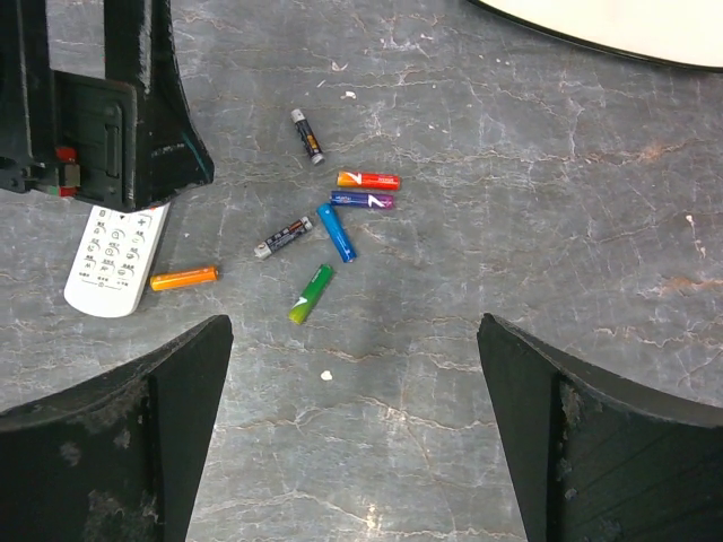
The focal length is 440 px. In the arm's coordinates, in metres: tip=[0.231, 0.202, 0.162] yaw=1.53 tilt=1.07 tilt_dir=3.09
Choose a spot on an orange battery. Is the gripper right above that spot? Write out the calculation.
Orange battery: at (199, 276)
Going straight down, the gripper lands at: (349, 340)
Error right in the picture ≈ -0.100 m
Error up in the picture ≈ 0.043 m
Picture right, in the arm's axes = (cos(yaw), sin(yaw)) = (cos(1.53), sin(1.53)) = (0.041, 0.999)
Picture up, in the arm's axes = (-sin(yaw), cos(yaw)) = (-0.999, 0.041)
Move = error right × picture right + error up × picture up = -0.100 × (0.041, 0.999) + 0.043 × (-0.999, 0.041) = (-0.047, -0.098) m
Target = tip + move = (0.231, 0.202) + (-0.047, -0.098) = (0.184, 0.104) m
Distance to move = √((-0.047)² + (-0.098)²) = 0.109 m
Lined up (within 0.02 m)? 0.109 ≥ 0.02, so no
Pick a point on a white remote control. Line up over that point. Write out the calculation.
White remote control: at (111, 265)
Going straight down, the gripper lands at: (349, 340)
Error right in the picture ≈ -0.150 m
Error up in the picture ≈ 0.047 m
Picture right, in the arm's axes = (cos(yaw), sin(yaw)) = (cos(1.53), sin(1.53)) = (0.041, 0.999)
Picture up, in the arm's axes = (-sin(yaw), cos(yaw)) = (-0.999, 0.041)
Move = error right × picture right + error up × picture up = -0.150 × (0.041, 0.999) + 0.047 × (-0.999, 0.041) = (-0.053, -0.148) m
Target = tip + move = (0.231, 0.202) + (-0.053, -0.148) = (0.178, 0.054) m
Distance to move = √((-0.053)² + (-0.148)²) = 0.157 m
Lined up before moving (within 0.02 m)? 0.157 ≥ 0.02, so no
